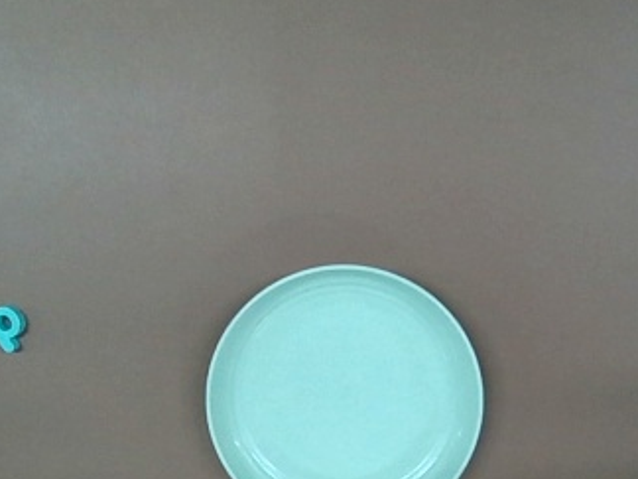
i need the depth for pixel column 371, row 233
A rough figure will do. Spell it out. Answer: Fifty-five centimetres.
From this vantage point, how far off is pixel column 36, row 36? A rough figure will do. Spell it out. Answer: Fifty-seven centimetres.
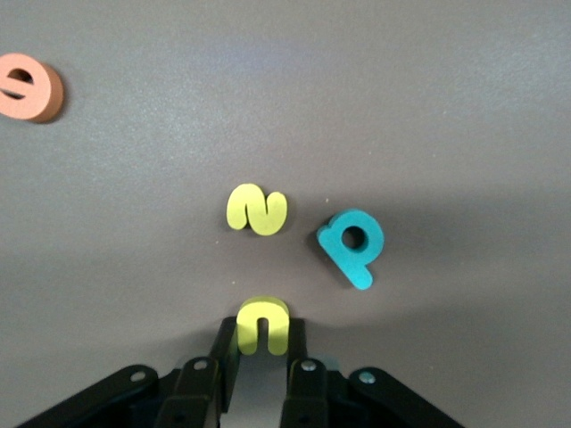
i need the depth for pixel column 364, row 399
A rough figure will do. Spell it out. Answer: Ten centimetres.
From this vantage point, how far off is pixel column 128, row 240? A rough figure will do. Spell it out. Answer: Fifteen centimetres.
